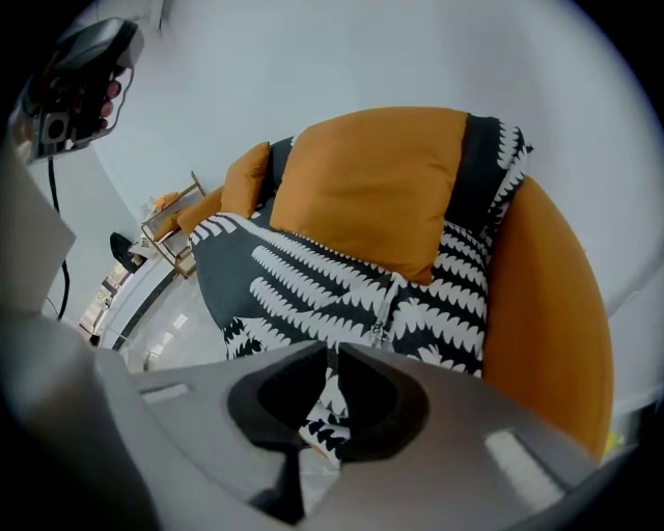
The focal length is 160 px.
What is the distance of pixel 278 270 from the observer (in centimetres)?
36.6

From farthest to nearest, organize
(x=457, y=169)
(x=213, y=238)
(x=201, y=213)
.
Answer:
(x=201, y=213), (x=213, y=238), (x=457, y=169)

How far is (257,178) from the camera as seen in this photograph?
2.239 feet

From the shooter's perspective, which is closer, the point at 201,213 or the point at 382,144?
the point at 382,144

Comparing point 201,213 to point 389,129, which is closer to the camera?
point 389,129

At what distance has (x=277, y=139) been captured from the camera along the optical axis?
0.658 metres

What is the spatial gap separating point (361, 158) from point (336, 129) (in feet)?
0.433

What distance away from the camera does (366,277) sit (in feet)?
0.985

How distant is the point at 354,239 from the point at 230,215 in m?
0.775

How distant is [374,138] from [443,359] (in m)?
0.437

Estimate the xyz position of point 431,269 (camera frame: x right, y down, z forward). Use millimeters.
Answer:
(196, 10, 285)

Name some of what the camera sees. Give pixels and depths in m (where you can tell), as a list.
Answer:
- sofa (550,310)
- orange cushion (379,187): 0.280 m
- black-and-white blanket (310,275): 0.333 m

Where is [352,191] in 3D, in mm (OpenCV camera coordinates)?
(40, -154, 312)

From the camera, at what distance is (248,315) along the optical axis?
0.319 meters

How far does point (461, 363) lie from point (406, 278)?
6.91 inches

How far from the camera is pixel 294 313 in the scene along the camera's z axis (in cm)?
28.7

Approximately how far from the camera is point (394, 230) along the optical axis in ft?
0.897

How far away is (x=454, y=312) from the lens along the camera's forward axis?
0.755 feet
